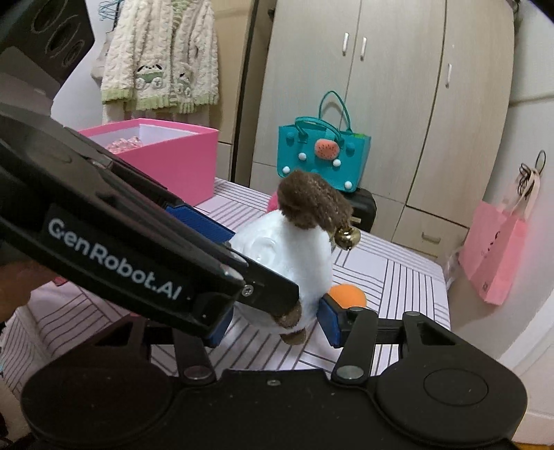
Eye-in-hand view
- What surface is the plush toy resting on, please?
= It is resting on a surface covered with a light cloth with dark stripes.
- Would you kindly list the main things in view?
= Gripper, plush toy, bags, box, hanging garment, cupboards
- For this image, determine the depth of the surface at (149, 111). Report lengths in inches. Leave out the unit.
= 38.3
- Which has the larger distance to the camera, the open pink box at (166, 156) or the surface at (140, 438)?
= open pink box at (166, 156)
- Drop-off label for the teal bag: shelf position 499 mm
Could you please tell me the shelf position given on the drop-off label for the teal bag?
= The label gives the shelf position as 499 mm.
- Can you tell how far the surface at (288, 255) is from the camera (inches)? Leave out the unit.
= 4.8
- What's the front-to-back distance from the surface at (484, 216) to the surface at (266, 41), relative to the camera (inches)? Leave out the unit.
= 15.0
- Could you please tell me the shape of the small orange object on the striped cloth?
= It looks round, like a ball.
